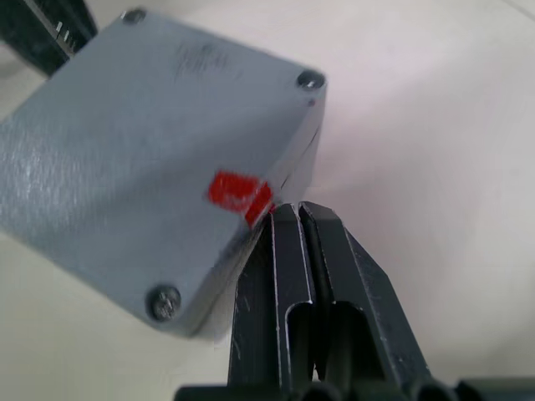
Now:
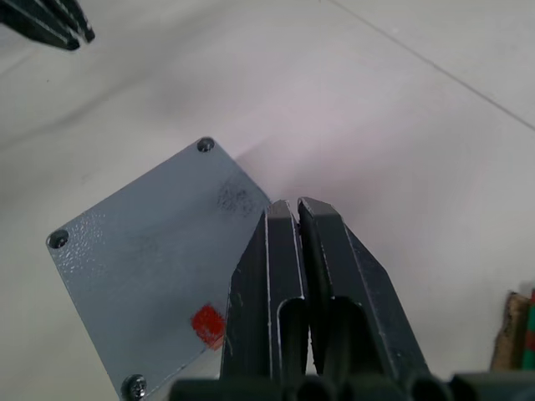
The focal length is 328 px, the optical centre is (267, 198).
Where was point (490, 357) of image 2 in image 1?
out of view
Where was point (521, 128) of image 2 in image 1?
out of view
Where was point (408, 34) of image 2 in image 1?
out of view
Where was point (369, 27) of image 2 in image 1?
out of view
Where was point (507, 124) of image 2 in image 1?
out of view
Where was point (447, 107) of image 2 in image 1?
[510, 30]
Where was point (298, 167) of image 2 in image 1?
hidden
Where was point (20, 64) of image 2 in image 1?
out of view
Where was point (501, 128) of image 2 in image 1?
out of view
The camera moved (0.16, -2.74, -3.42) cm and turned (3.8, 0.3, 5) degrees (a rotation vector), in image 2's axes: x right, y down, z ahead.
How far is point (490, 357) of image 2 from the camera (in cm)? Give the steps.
In image 1: out of view, so can't triangulate
Estimated depth: about 13.3 cm
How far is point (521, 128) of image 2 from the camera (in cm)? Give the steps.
In image 1: out of view, so can't triangulate
Estimated depth: about 18.9 cm
